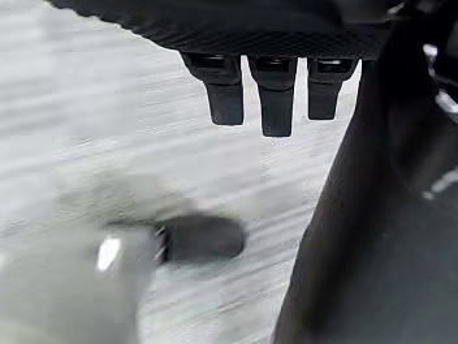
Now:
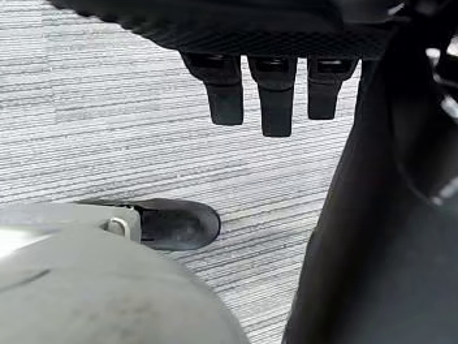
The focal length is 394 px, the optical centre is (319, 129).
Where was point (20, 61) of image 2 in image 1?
[22, 78]
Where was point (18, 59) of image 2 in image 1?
[21, 75]
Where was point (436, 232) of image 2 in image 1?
on the gripper
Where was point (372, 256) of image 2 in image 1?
on the gripper
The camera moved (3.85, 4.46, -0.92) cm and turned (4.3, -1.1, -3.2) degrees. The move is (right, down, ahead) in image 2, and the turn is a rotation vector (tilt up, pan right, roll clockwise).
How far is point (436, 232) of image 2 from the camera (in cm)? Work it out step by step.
Match in image 1: it moves with the camera, so can't triangulate
Depth by eye ≈ 7.3 cm
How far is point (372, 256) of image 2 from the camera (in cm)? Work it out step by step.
Match in image 1: it moves with the camera, so can't triangulate
Depth by eye ≈ 8.1 cm
